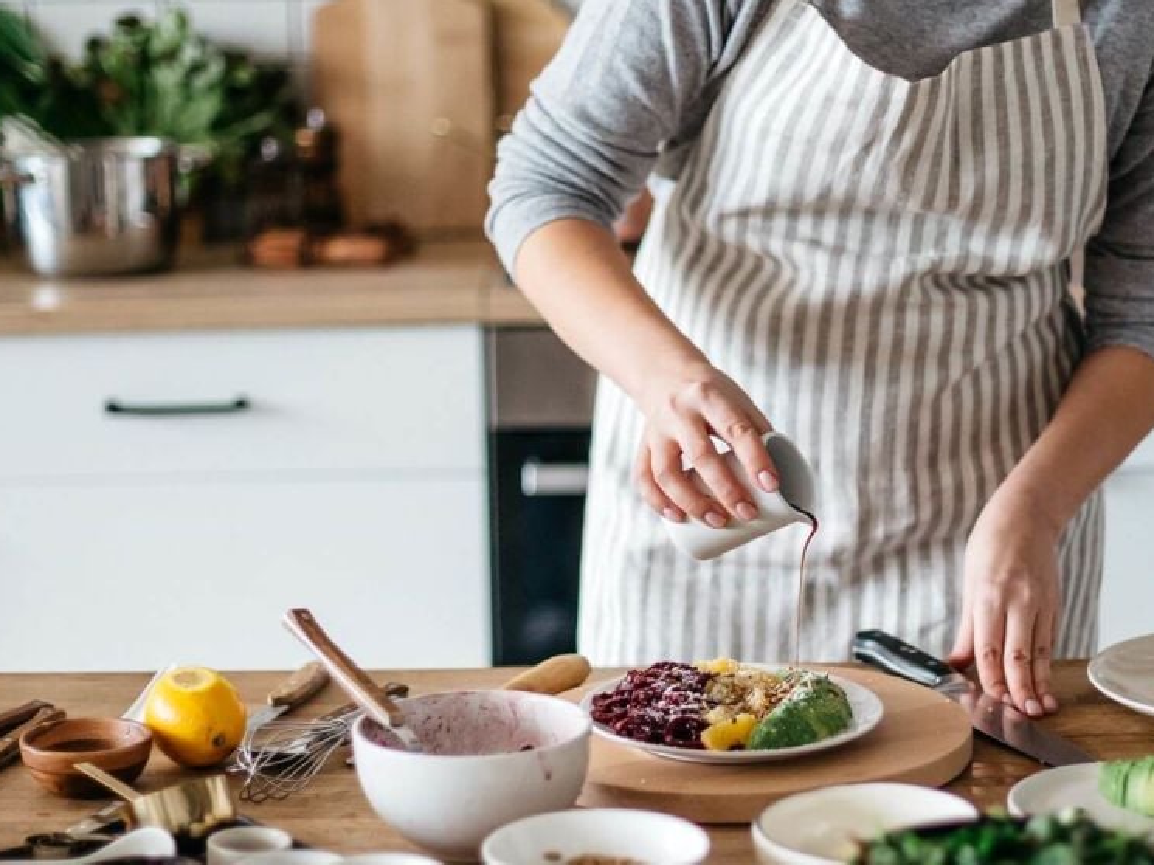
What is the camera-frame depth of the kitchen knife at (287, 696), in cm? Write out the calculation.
Edges: (245, 727), (327, 675)
Real size across the line of sight ≈ 6.6 cm
Size in pixels = sqrt((327 - 245)^2 + (727 - 675)^2) = 97 px
Focal length ≈ 2080 px
Distance from the camera = focal length * real size / size in pixels = 2080 * 6.6 / 97 = 141.5 cm
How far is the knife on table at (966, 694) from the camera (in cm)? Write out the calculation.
Edges: (855, 635), (1073, 765)
Real size across the line of sight ≈ 16.9 cm
Size in pixels = sqrt((1073 - 855)^2 + (765 - 635)^2) = 254 px
Distance from the camera = focal length * real size / size in pixels = 2080 * 16.9 / 254 = 138.4 cm
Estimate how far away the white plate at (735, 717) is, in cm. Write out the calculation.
Edges: (586, 711), (883, 711)
Real size across the line of sight ≈ 17.9 cm
Size in pixels = 883 - 586 = 297 px
Distance from the camera = focal length * real size / size in pixels = 2080 * 17.9 / 297 = 125.4 cm
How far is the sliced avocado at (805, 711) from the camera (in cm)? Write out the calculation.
Edges: (756, 722), (852, 721)
Real size across the line of sight ≈ 5.8 cm
Size in pixels = sqrt((852 - 756)^2 + (722 - 721)^2) = 96 px
Distance from the camera = focal length * real size / size in pixels = 2080 * 5.8 / 96 = 125.7 cm
